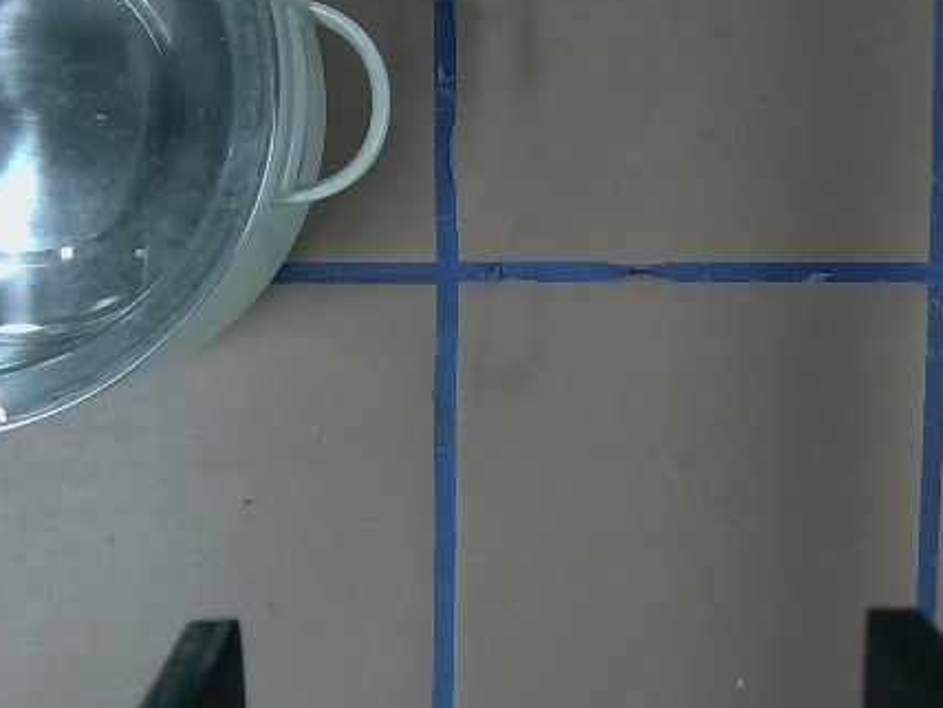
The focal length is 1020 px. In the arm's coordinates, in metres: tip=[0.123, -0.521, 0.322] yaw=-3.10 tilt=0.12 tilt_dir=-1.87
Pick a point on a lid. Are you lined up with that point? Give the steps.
Lid: pixel (18, 47)
Going straight down, the gripper lands at: (473, 390)
Error right in the picture ~ -0.185 m
Error up in the picture ~ 0.151 m
Picture right, in the arm's axes = (cos(yaw), sin(yaw)) = (cos(-3.10), sin(-3.10)) = (-0.999, -0.042)
Picture up, in the arm's axes = (-sin(yaw), cos(yaw)) = (0.042, -0.999)
Move = error right * picture right + error up * picture up = -0.185 * (-0.999, -0.042) + 0.151 * (0.042, -0.999) = (0.191, -0.143) m
Goal = tip + move = (0.123, -0.521) + (0.191, -0.143) = (0.314, -0.664) m
Distance to move = sqrt(0.191**2 + (-0.143)**2) = 0.239 m
Lined up (within 0.02 m)? 0.239 >= 0.02, so no
